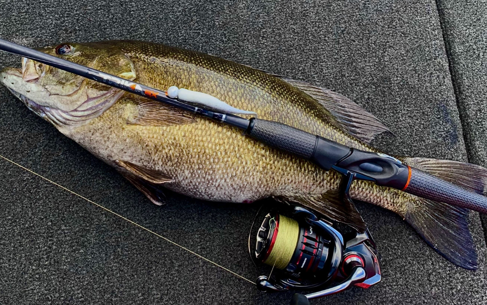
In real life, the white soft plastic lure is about 83 mm long.
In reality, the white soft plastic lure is 11 mm wide.
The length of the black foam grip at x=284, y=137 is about 60 mm.
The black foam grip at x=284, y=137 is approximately 23 mm in width.
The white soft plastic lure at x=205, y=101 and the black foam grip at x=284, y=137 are 80 mm apart.
